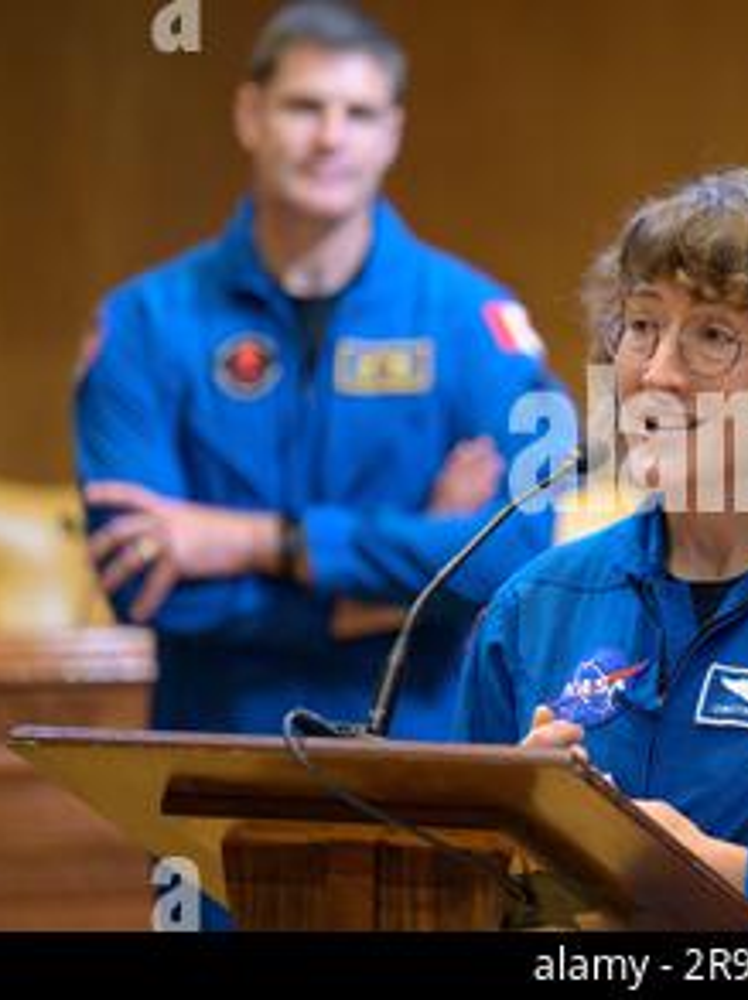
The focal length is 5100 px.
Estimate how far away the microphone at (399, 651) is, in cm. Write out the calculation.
Edge pixels: (287, 741), (586, 456)
True span across the view ≈ 37.6 cm
Span in the image = √((586 − 287)² + (741 − 456)²) = 413 px
Depth = focal length × true span / span in the image = 5100 × 37.6 / 413 = 464.3 cm
